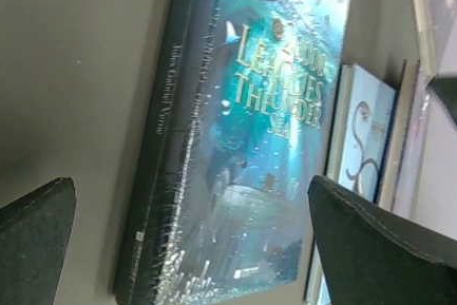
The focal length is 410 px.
**Question:** you're the gripper. is the teal book near (219, 232) less than 10 centimetres from your fingertips?
**Answer:** yes

